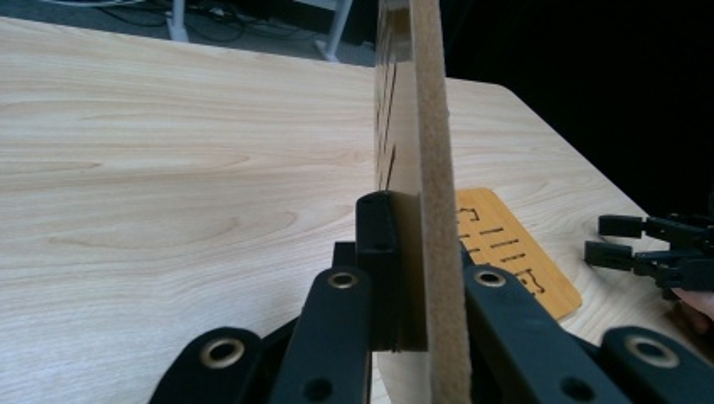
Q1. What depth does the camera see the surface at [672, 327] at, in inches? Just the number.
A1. 13.8

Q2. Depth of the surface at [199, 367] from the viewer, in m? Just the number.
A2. 0.055

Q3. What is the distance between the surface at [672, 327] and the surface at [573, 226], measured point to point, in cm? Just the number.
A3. 12.7

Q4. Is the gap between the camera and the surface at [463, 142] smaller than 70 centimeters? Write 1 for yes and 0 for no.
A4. 1

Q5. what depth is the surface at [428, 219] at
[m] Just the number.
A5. 0.061

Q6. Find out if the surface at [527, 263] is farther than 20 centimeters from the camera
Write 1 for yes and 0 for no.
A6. 1

